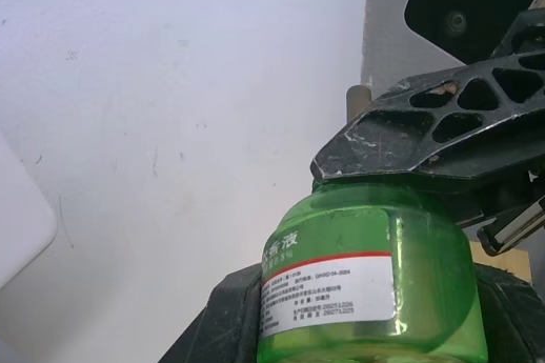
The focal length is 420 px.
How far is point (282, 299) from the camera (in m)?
0.070
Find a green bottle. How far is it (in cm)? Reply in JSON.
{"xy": [369, 295], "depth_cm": 6.3}
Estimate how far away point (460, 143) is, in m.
0.075
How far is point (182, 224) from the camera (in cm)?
31.9
